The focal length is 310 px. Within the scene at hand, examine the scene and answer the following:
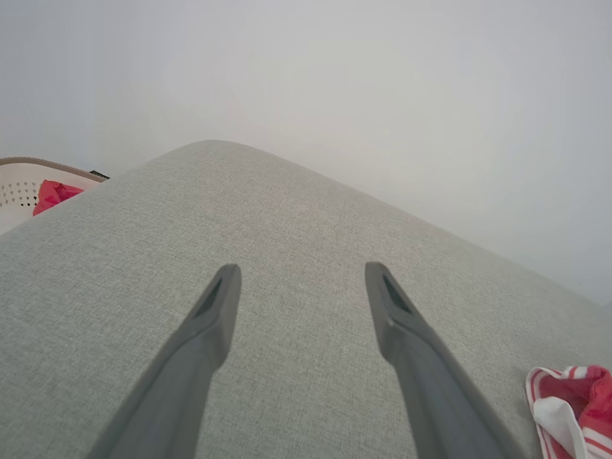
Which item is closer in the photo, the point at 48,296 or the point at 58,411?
the point at 58,411

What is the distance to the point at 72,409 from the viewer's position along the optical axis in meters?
0.172

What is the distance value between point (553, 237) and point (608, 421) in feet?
1.937

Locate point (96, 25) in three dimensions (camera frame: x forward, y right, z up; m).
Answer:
(0.674, -0.471, 0.459)

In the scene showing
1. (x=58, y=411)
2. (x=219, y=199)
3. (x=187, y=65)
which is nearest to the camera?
(x=58, y=411)

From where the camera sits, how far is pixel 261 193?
0.395 m

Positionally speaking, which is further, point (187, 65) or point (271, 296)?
point (187, 65)

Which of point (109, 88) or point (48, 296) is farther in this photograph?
point (109, 88)

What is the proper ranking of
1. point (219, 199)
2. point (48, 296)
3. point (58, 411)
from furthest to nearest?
point (219, 199), point (48, 296), point (58, 411)

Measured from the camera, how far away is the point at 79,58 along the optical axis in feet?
2.362

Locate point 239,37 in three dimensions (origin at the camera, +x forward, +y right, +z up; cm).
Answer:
(62.7, -13.7, 39.4)

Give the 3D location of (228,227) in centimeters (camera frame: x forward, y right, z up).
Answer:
(32.1, -7.9, 0.2)

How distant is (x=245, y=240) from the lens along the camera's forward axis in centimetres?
31.1

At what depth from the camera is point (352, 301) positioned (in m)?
0.290

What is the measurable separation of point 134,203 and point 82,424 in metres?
0.202

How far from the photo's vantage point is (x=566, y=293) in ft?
1.466

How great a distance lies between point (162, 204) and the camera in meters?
0.324

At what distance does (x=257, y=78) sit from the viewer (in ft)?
2.164

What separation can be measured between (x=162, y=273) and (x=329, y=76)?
534 mm

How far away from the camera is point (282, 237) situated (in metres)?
0.331

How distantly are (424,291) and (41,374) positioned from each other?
0.318 meters

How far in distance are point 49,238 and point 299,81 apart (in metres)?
0.542

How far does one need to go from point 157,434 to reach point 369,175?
0.694m
